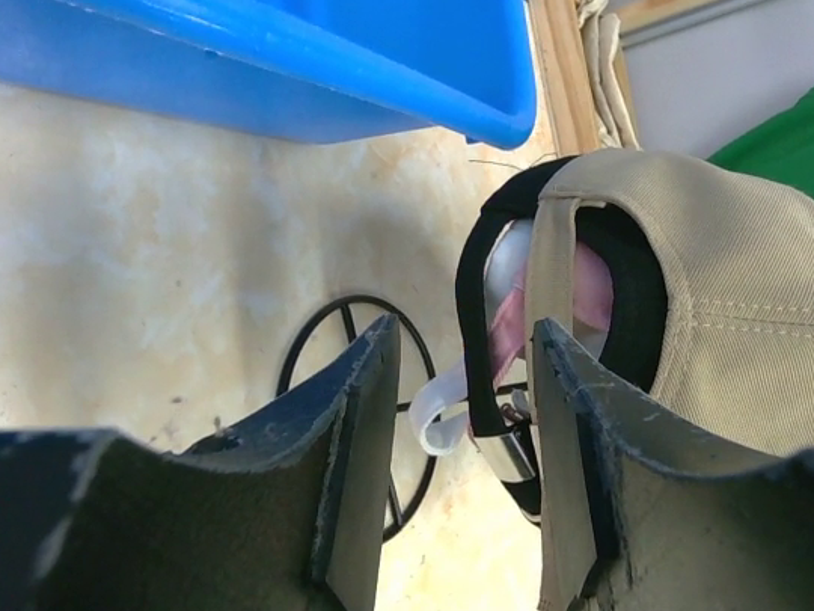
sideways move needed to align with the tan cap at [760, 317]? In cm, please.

right by 9.5

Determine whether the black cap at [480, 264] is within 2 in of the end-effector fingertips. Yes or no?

no

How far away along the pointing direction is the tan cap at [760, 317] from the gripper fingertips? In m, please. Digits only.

0.027

